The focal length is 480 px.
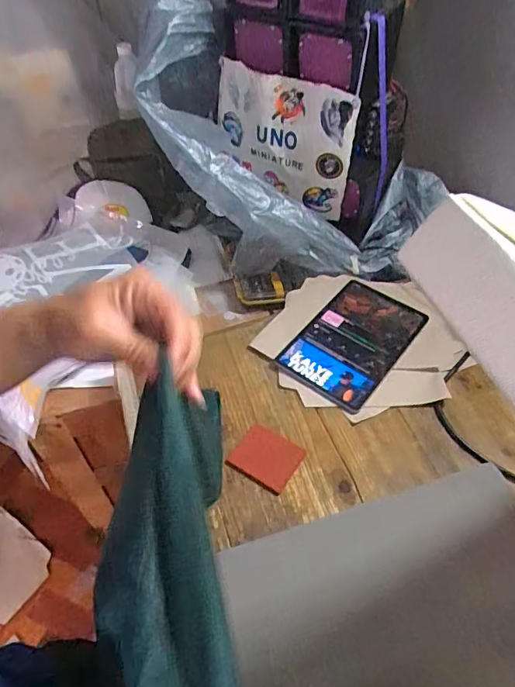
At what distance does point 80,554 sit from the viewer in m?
1.385

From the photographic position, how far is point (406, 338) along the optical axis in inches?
32.53

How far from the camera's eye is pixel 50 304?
0.332 m

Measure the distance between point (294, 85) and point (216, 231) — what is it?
0.416 metres

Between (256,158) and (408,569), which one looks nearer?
(408,569)

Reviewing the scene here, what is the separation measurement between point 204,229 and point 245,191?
12.09 inches

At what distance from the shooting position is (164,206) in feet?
3.822

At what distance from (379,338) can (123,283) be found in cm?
58.7

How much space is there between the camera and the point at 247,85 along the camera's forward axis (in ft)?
2.754

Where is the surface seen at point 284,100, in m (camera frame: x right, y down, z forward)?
(0.048, -0.432, 0.856)

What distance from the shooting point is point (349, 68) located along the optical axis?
0.780m

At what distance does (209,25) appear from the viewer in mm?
835

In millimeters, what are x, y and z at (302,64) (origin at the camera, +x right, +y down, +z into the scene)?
(75, -459, 793)

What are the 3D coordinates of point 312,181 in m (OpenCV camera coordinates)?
(0.106, -0.314, 0.930)

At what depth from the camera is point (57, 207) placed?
1102 millimetres

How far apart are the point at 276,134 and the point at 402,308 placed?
1.321ft

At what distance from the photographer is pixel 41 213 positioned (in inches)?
45.17

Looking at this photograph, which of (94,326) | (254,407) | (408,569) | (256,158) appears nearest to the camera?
(94,326)

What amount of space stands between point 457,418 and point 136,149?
2.760 ft

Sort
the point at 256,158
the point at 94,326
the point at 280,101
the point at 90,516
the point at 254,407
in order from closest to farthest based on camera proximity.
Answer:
the point at 94,326 → the point at 254,407 → the point at 280,101 → the point at 256,158 → the point at 90,516

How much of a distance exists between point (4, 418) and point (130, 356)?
0.652 meters

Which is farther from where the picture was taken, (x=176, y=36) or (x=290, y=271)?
(x=290, y=271)

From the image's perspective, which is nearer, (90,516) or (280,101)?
(280,101)
